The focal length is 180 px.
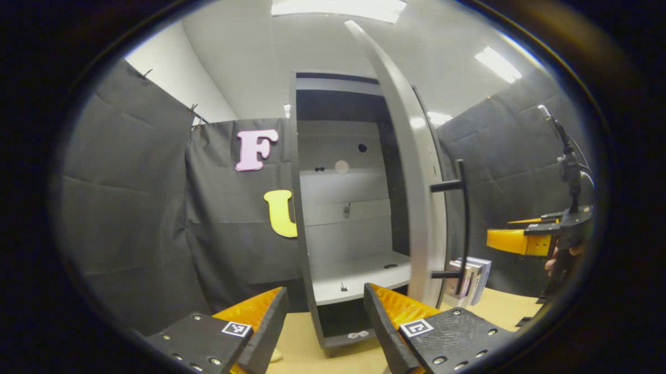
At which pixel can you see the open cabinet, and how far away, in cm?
(350, 214), 65.0 cm

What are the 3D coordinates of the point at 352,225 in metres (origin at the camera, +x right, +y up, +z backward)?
(0.072, -0.162, -0.646)

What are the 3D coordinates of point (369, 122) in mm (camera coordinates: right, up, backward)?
(161, 322, -726)

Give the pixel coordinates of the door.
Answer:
(411, 175)

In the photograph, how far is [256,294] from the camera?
76.7cm

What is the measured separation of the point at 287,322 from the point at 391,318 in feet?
2.737

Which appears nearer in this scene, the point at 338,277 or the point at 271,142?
the point at 338,277

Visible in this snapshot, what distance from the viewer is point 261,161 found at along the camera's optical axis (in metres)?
1.036

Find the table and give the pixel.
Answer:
(310,365)

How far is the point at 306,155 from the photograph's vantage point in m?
0.647

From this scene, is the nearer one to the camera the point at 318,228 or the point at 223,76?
the point at 318,228

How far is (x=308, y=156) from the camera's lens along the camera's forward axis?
0.648 meters

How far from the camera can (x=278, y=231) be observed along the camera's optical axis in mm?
924

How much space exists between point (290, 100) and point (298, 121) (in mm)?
318

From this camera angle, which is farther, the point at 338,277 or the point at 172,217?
the point at 172,217

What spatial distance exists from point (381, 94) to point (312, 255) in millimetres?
642

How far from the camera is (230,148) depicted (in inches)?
38.89

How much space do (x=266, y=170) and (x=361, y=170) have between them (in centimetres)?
60.2

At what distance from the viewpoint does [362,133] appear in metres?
0.714

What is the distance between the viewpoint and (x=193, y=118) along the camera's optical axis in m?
0.927
